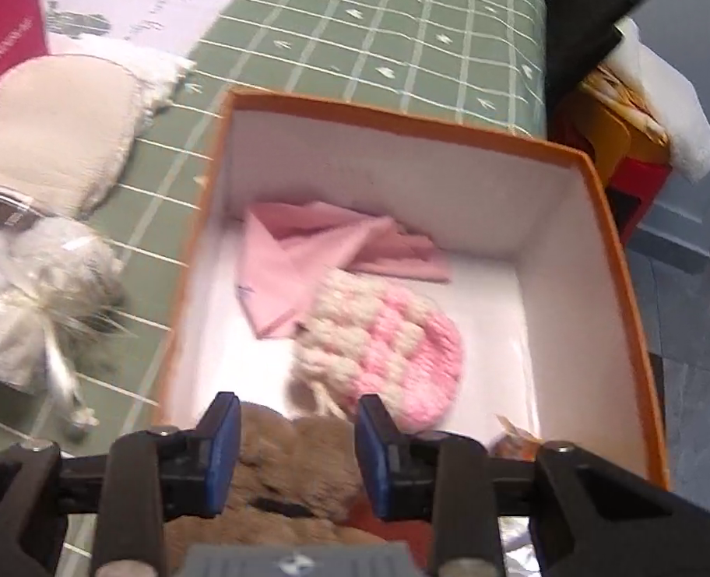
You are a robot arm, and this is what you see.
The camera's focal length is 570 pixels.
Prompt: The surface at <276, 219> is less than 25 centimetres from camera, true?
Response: nope

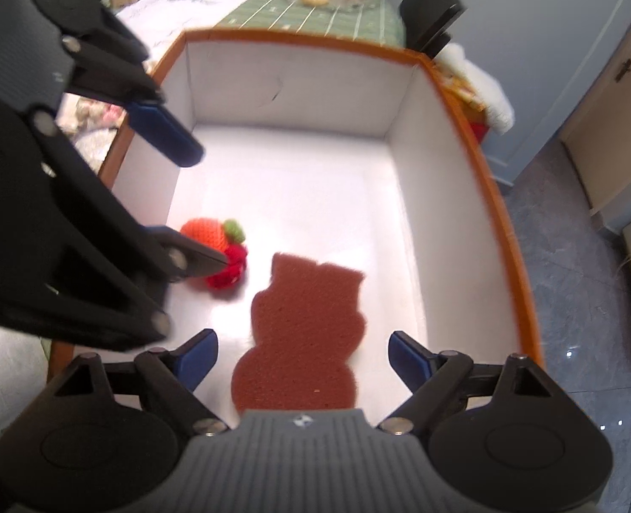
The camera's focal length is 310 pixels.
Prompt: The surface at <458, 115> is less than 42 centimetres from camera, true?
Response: yep

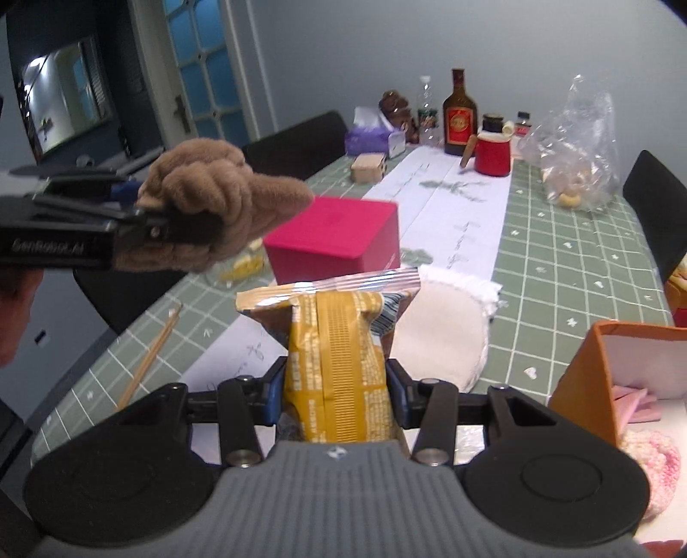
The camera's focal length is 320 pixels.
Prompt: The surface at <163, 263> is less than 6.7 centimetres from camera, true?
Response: nope

